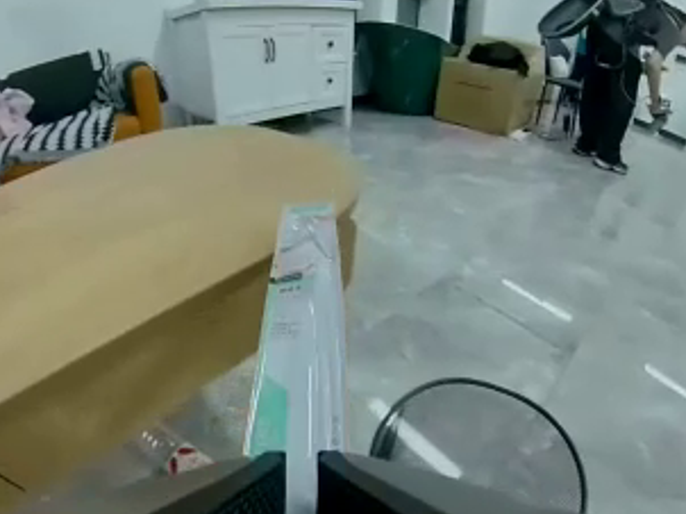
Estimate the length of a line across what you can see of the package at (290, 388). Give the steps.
Actual size: about 3.5 cm
Edge pixels: (255, 384), (343, 396)
Size in pixels = sqrt((343 - 255)^2 + (396 - 384)^2) = 89 px
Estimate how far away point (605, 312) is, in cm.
80.3
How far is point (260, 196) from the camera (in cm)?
34.7
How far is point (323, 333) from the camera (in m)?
0.146
